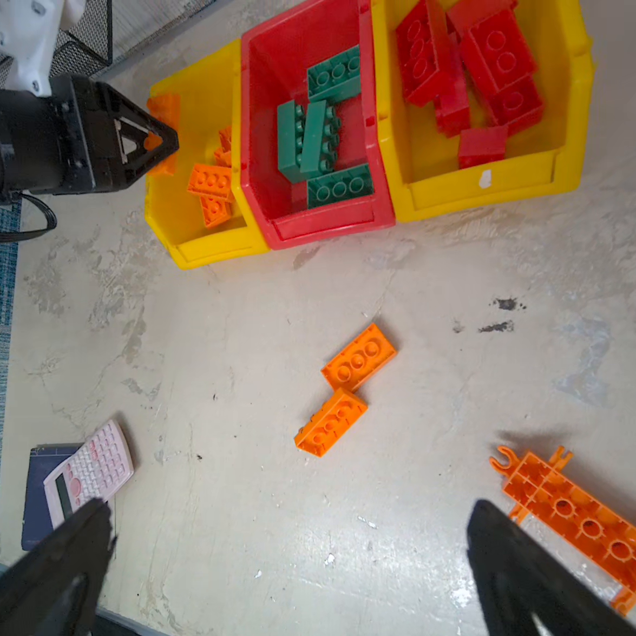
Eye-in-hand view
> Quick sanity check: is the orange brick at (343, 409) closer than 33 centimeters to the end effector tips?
Yes
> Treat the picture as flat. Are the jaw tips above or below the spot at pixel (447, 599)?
Above
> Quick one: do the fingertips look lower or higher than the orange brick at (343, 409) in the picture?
Lower
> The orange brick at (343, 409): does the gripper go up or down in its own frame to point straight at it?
Down
